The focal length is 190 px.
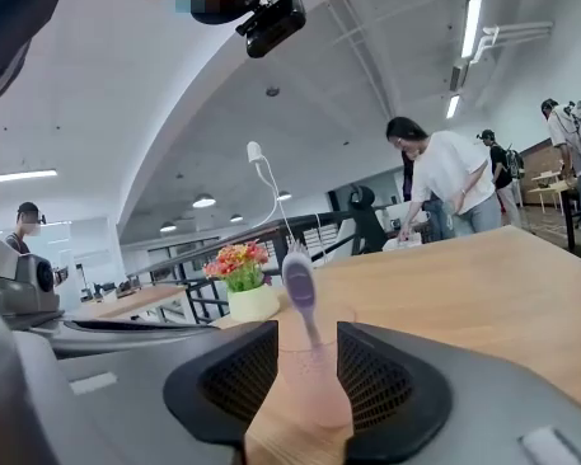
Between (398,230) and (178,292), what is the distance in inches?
70.32

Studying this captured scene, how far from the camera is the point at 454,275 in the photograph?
0.345 metres

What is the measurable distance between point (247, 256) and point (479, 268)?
0.524m

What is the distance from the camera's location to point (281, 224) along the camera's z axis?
87.2 centimetres

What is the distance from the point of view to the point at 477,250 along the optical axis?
0.406m

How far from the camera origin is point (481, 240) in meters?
0.465

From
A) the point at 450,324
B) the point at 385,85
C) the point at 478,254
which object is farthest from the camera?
the point at 385,85

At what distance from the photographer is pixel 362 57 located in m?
2.203

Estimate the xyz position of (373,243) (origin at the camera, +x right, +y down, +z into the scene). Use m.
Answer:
(0.511, 0.071, 1.125)

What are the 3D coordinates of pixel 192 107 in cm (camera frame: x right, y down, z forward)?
(-83.4, -102.3, 134.0)

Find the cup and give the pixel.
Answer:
[308,385]

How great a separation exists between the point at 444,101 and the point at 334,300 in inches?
237.84

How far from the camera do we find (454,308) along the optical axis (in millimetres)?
239

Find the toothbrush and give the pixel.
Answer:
(298,278)

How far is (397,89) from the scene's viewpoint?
3112 mm

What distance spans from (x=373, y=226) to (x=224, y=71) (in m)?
1.532

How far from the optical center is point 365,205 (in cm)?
130.4

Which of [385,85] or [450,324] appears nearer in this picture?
[450,324]

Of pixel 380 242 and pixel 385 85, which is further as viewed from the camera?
pixel 385 85
